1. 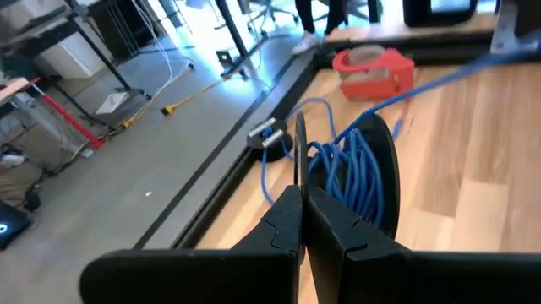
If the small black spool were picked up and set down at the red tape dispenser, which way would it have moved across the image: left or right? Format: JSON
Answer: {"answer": "right"}
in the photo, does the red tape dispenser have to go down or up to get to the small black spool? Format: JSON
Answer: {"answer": "down"}
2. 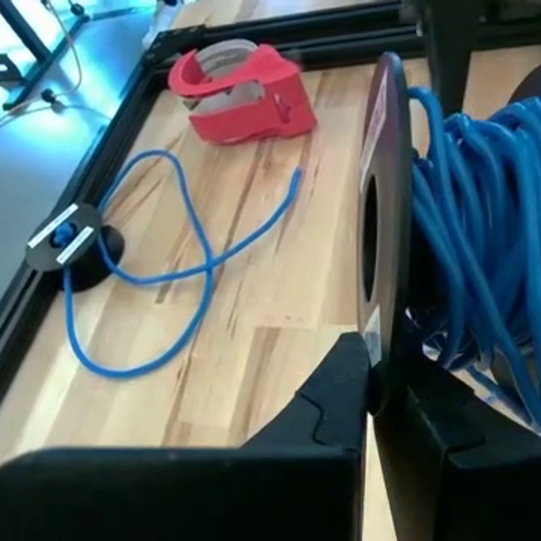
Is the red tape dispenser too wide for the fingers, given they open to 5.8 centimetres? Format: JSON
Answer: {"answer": true}
